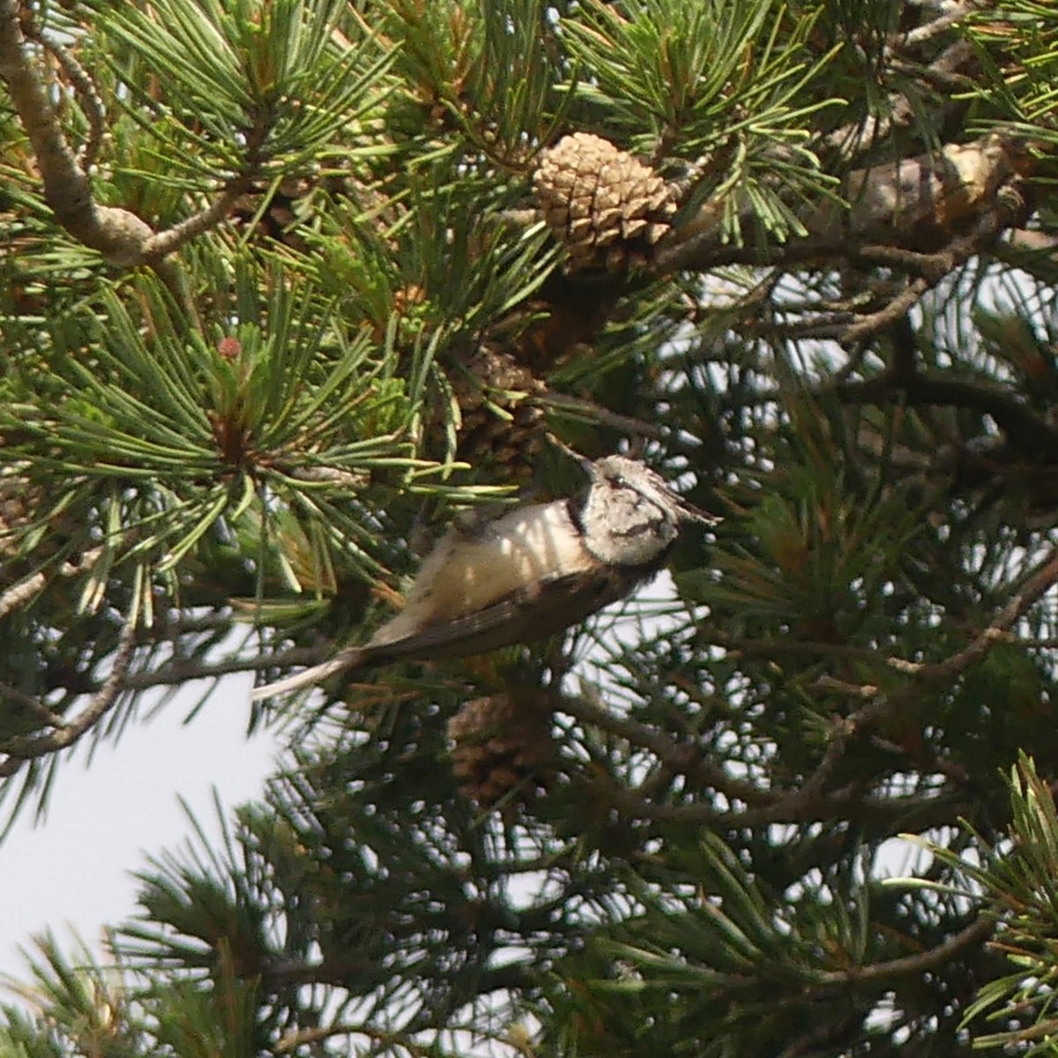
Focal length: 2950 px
[request] Checking: how far is the small pine cone located at (601, 202) from my camera right now? [cm]
[reply] 59.3 centimeters
[request] Need the bird located at (527, 572)'s length. [cm]
[reply] 11.7 centimeters
[request] Could you tell me the width of the small pine cone located at (601, 202)? [cm]
[reply] 3.0 centimeters
